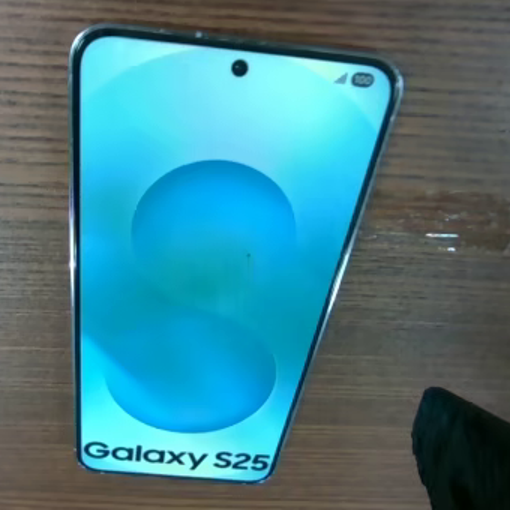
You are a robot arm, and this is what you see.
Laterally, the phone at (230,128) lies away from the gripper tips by 0.4 in right.
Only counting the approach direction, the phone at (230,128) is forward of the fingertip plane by 1.5 in.
